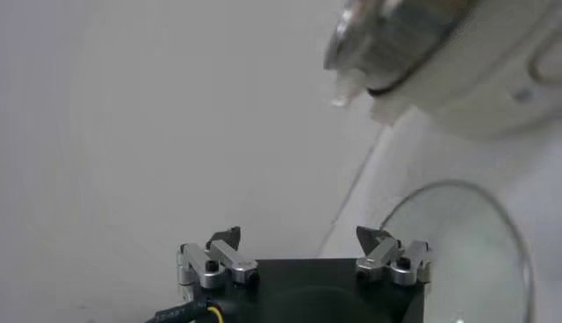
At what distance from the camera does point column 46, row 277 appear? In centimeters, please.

74.6 centimeters.

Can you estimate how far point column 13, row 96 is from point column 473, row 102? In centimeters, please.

About 88.9 centimeters.

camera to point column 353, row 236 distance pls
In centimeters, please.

Approximately 59.6 centimeters.

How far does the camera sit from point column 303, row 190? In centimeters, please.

Depth: 71.1 centimeters.

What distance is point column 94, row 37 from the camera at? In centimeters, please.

Close to 62.5 centimeters.

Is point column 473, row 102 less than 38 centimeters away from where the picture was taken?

Yes.

